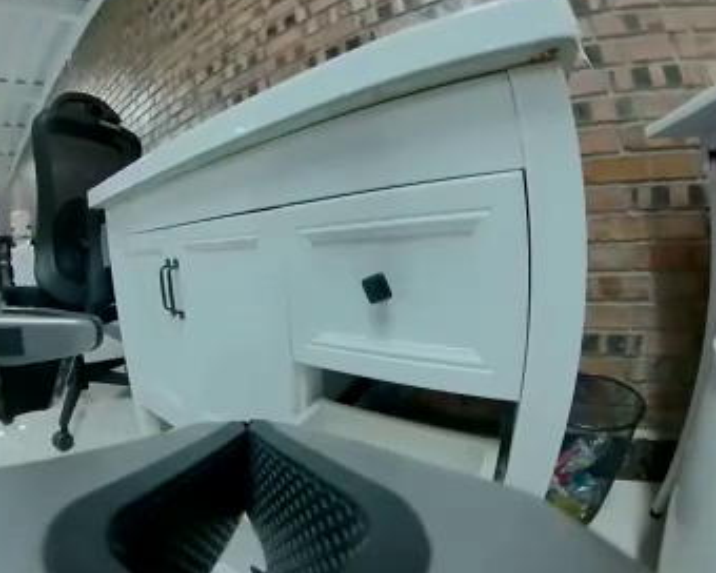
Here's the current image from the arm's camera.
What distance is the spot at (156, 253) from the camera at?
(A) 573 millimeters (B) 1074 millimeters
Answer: A
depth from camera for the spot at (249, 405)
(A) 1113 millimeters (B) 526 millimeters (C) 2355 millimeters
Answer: B
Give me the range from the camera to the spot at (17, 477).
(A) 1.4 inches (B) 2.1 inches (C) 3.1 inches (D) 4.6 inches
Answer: A
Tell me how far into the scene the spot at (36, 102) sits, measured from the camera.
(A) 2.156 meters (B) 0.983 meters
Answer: A
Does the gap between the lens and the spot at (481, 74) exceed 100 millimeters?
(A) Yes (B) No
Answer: A
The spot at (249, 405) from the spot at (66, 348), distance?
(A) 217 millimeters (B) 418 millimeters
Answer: B
